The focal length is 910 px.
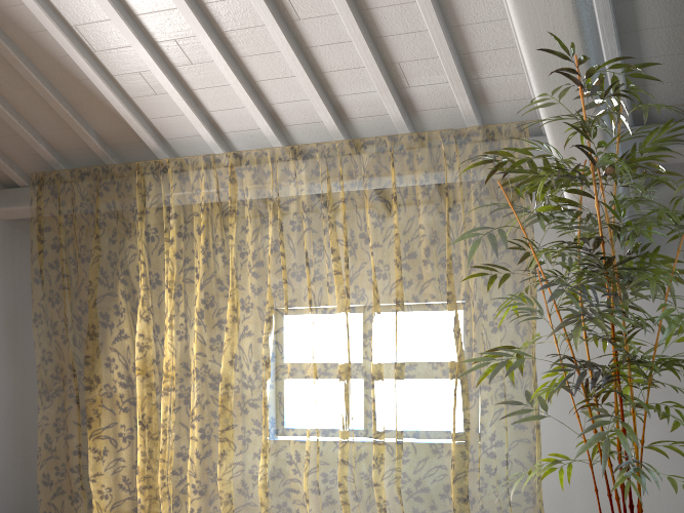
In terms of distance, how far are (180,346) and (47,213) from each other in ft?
11.9

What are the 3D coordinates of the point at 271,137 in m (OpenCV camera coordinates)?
(-0.44, -0.74, 5.76)

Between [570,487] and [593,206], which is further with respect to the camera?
[570,487]

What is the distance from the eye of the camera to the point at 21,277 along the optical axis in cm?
704

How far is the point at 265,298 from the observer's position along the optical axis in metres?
14.8

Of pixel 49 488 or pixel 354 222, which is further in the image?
pixel 49 488

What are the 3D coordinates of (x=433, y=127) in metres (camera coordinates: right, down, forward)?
(0.55, -0.78, 5.50)

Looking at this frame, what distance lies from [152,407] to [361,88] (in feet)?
61.8

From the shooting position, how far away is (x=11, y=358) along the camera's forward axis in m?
6.90

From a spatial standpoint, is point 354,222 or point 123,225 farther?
point 123,225

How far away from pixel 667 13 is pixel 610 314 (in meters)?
1.71

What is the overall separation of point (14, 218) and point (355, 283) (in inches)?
300

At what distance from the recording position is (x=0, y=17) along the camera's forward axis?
535 centimetres

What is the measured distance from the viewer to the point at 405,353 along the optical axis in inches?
524

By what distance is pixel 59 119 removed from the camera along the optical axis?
6.10 metres

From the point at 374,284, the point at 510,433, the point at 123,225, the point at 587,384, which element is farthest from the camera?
the point at 374,284

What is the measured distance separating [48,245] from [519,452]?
374 inches

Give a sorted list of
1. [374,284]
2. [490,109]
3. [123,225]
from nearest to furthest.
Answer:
[490,109], [123,225], [374,284]

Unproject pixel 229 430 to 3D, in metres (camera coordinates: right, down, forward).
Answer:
(-2.71, 4.19, 22.07)

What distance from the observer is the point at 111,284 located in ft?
53.7

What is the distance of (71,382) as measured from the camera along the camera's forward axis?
16067 mm

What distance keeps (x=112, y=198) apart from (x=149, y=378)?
8831 millimetres

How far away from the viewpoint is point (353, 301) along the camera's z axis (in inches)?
547
